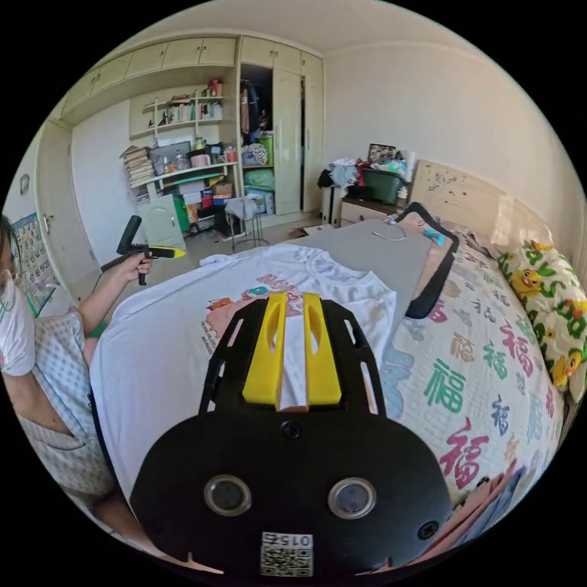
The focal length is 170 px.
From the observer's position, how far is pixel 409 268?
0.504 meters

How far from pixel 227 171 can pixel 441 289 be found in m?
2.156

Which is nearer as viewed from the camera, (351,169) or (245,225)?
(351,169)

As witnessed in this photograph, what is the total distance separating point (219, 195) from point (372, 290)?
1964 mm

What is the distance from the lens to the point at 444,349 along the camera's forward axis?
0.263m

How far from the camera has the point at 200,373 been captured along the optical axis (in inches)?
8.98

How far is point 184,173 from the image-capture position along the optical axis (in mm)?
1284

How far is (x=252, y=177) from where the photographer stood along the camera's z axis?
169.4 cm

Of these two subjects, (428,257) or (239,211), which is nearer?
(428,257)

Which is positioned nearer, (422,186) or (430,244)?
(430,244)

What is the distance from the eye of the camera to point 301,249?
0.542m

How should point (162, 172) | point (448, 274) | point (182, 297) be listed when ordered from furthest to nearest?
point (162, 172) > point (448, 274) > point (182, 297)

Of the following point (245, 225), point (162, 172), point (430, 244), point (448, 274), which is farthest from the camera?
point (245, 225)

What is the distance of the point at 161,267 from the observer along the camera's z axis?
1474mm

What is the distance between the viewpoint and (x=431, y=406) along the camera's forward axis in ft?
0.604

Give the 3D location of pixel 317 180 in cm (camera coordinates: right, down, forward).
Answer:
(32.0, -163.0, 207.7)

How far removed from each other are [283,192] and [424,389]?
2.338 m

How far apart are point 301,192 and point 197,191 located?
133.5 cm

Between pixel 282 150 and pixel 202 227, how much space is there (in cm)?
143.8

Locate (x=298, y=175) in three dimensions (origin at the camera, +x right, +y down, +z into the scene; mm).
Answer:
(59, -1583, 1922)

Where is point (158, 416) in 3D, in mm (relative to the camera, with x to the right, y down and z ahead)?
(-194, 170, 164)

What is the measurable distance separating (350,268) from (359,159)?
1.705 m

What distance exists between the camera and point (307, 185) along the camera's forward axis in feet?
6.744
